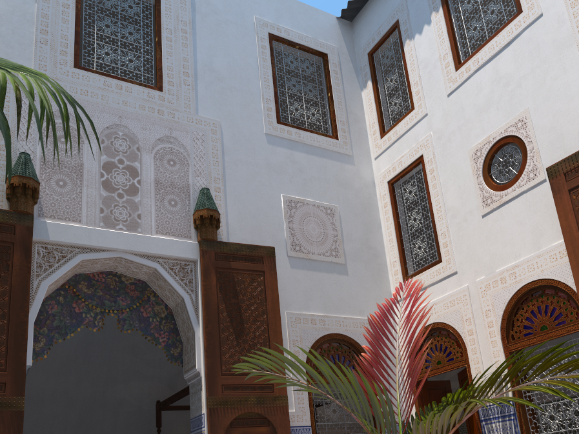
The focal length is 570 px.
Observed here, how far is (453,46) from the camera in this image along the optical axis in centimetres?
476

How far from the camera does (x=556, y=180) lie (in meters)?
3.53

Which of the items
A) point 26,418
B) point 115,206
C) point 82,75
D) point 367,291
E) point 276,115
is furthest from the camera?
point 26,418

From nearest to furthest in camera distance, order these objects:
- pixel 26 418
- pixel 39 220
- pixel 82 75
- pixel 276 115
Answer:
pixel 39 220 < pixel 82 75 < pixel 276 115 < pixel 26 418

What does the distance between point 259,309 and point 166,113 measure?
1.67 m

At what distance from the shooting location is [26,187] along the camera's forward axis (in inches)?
141

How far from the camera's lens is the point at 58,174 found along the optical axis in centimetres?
386

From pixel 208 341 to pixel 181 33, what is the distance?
262 centimetres

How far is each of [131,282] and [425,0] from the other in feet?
11.3

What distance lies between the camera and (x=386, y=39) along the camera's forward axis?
222 inches

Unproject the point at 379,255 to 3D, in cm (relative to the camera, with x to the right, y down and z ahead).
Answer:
(79, 34, 499)

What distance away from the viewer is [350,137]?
546 centimetres

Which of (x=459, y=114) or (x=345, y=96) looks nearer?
(x=459, y=114)

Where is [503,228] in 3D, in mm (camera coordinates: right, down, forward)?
(1487, 81, 3947)

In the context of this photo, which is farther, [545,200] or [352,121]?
[352,121]

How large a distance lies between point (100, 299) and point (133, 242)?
0.46 m

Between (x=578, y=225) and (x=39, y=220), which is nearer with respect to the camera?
(x=578, y=225)

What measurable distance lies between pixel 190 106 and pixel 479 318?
2.74m

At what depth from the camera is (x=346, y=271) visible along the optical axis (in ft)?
15.5

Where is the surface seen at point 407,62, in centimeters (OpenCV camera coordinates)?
(104, -133, 525)

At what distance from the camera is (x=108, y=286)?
395 cm

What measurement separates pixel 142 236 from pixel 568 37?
10.0ft

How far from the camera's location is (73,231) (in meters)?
3.71
